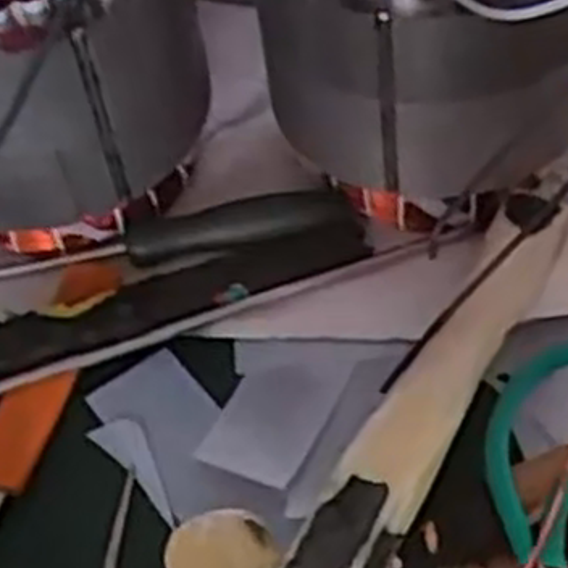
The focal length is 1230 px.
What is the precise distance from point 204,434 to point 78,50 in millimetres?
166

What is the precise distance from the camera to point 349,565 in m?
0.41

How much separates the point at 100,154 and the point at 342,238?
118 mm

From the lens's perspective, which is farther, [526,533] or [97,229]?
[97,229]

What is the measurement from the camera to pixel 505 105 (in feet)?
1.62

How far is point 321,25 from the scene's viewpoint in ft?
1.59

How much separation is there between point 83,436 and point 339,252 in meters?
0.14

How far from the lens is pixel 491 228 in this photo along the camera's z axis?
55.0 centimetres

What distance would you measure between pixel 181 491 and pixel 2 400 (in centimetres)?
9.1

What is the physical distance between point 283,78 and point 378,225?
0.295ft

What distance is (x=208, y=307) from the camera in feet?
1.81

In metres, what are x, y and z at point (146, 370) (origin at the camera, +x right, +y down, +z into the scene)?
(-0.061, 0.038, 0.547)

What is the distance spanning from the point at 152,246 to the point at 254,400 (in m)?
0.10

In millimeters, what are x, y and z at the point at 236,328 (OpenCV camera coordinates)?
(-21, 20, 554)

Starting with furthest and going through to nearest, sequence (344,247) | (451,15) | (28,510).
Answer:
1. (344,247)
2. (28,510)
3. (451,15)

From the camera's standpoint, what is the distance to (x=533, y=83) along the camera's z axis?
1.610ft

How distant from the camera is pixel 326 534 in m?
0.42

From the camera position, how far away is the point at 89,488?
0.52 metres

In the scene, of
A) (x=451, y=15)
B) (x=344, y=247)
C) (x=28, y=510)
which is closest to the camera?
(x=451, y=15)

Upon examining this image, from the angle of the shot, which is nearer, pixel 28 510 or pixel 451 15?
pixel 451 15

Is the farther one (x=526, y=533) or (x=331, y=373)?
(x=331, y=373)

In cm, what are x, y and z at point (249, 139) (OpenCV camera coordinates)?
(-1.7, -7.3, 62.4)

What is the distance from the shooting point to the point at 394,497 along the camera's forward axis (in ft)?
1.43
